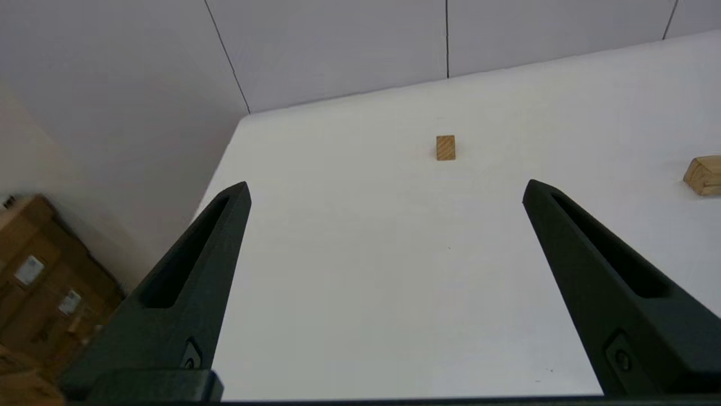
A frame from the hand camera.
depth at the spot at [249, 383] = 304 millimeters.
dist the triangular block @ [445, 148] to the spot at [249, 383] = 364 millimeters.
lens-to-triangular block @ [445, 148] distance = 497 millimeters.
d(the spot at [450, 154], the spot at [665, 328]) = 442 millimeters.
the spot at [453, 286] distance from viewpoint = 345 millimeters.
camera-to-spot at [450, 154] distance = 496 millimeters.
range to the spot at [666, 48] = 652 millimeters.
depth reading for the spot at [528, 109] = 567 millimeters.
